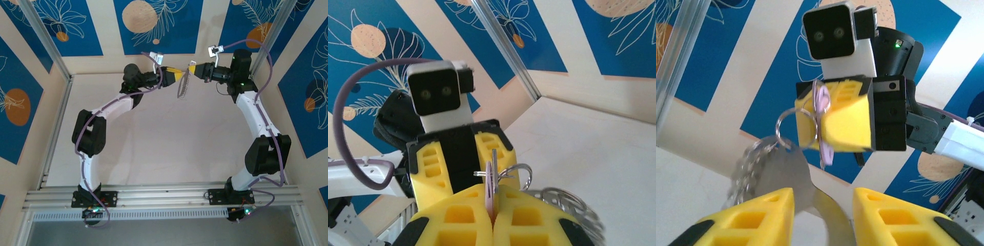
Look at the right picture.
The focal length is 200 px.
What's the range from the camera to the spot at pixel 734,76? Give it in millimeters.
592
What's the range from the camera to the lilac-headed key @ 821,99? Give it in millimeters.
117
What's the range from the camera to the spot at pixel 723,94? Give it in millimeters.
604
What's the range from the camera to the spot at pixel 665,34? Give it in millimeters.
499
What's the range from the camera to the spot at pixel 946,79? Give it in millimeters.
631
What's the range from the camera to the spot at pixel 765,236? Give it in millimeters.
57
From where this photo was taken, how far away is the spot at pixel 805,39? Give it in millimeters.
577
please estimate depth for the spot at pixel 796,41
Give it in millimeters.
576
